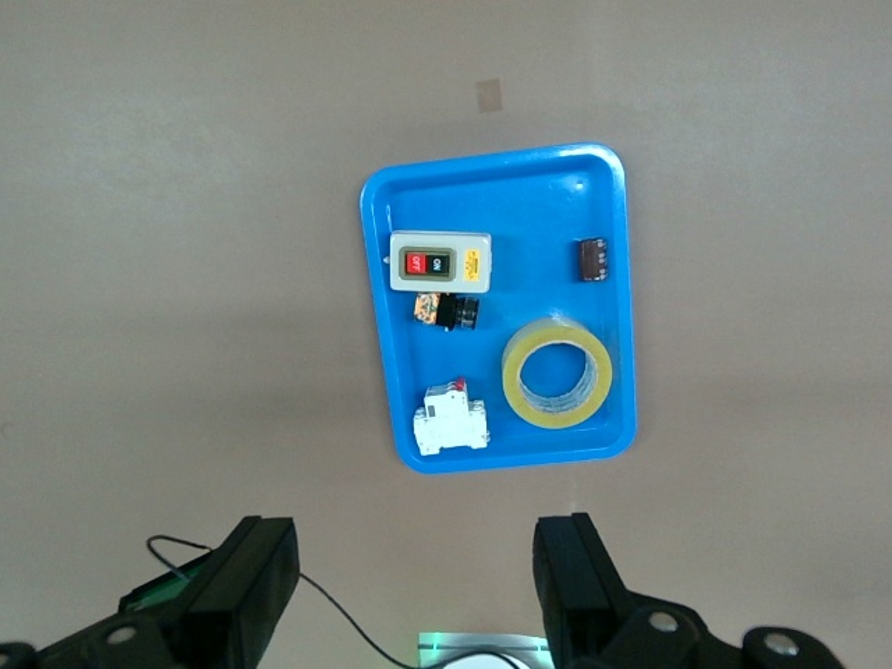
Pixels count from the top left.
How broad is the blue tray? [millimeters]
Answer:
Around 261 millimetres
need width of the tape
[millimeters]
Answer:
Around 110 millimetres
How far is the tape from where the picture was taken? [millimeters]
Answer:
Around 567 millimetres
